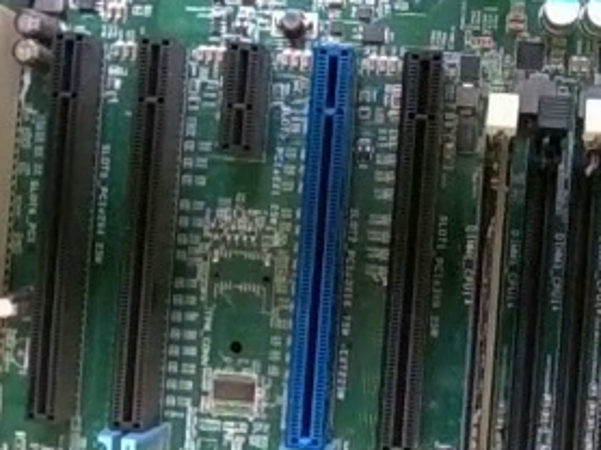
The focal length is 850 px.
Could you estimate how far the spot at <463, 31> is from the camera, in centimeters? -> The spot at <463, 31> is at a depth of 19.6 centimeters.
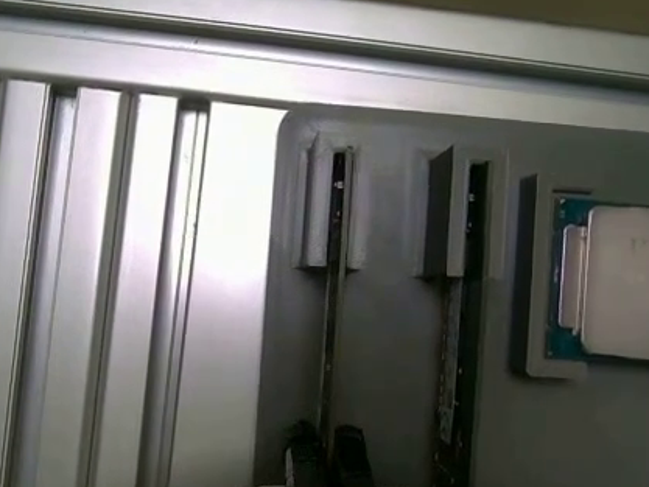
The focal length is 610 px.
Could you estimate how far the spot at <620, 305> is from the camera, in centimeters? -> The spot at <620, 305> is at a depth of 17.5 centimeters.
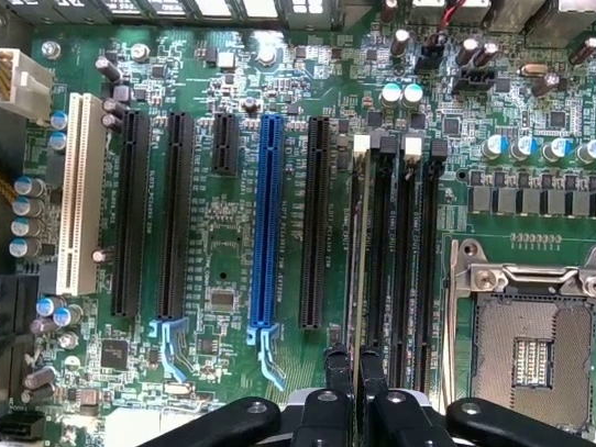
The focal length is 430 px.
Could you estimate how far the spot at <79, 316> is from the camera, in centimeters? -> The spot at <79, 316> is at a depth of 19.5 centimeters.
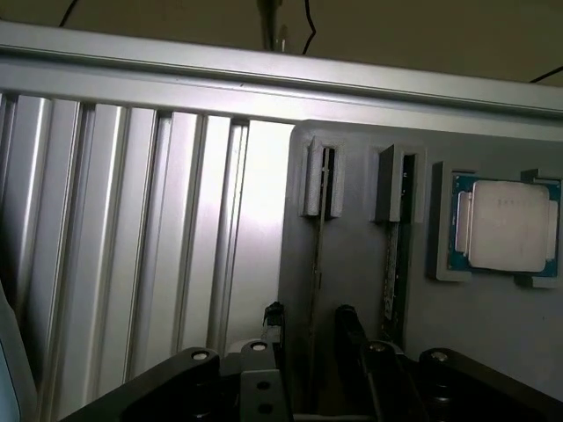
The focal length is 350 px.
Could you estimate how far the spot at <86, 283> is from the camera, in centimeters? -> The spot at <86, 283> is at a depth of 17.6 centimeters.
